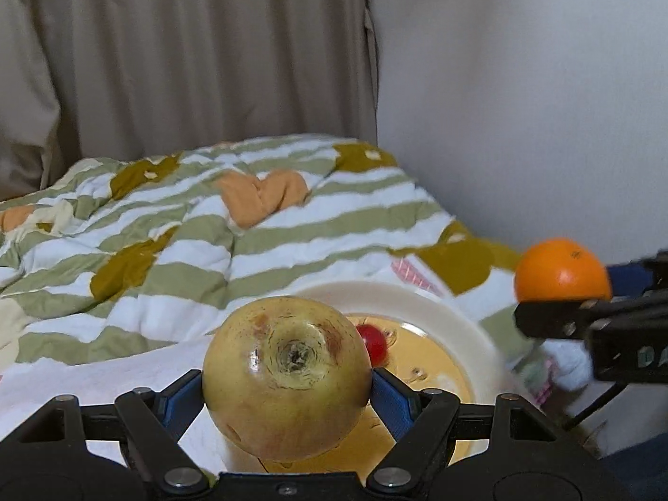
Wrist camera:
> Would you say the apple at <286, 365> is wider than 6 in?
no
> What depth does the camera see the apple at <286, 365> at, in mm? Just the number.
119
